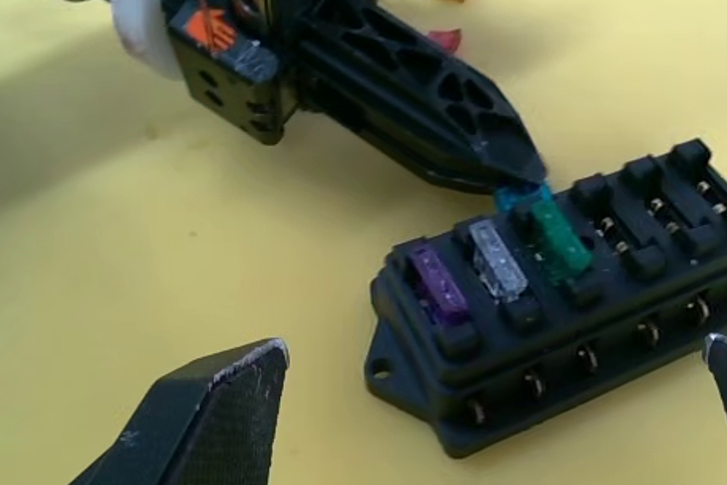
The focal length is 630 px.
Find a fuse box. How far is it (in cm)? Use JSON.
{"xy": [528, 311], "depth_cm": 13.7}
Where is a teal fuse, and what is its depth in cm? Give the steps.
Position in the image: (566, 257)
Opposite edges: (531, 209), (577, 275)
Size in pixels = √((577 - 531)² + (275 - 209)²) = 80 px
Physical size ≈ 1.9 cm
Distance = focal length · physical size / size in pixels = 630 · 1.9 / 80 = 15.0 cm
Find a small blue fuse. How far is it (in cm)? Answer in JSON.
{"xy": [502, 279], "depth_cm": 14.1}
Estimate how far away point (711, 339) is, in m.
0.103
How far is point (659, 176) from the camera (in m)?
0.161
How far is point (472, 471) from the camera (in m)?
0.152
